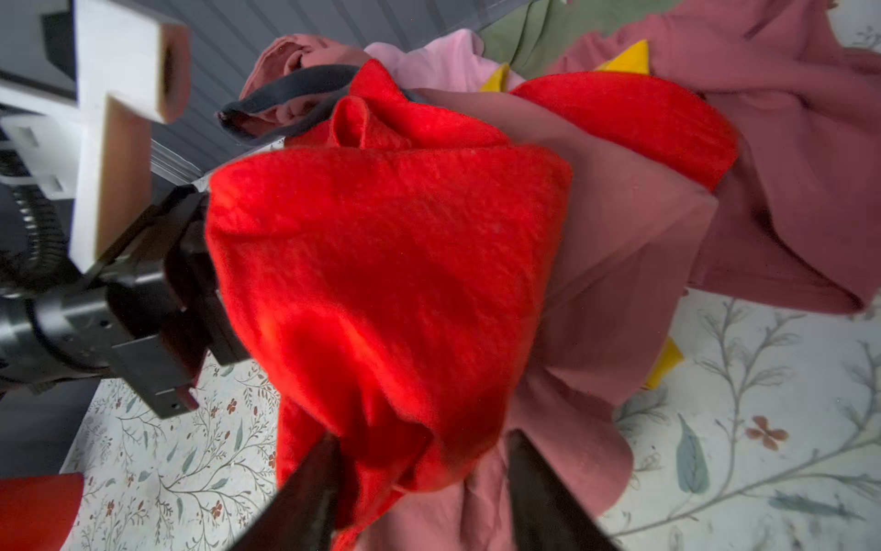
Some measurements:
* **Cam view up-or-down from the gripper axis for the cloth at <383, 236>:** up
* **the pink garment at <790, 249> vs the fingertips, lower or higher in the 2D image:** higher
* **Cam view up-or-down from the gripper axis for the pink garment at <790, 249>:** up
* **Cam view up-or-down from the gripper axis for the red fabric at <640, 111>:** up
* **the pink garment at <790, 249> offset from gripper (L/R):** 19.8 centimetres to the right
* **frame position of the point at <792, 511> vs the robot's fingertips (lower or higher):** lower
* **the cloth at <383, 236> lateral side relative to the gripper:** left
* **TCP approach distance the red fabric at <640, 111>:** 12.0 centimetres
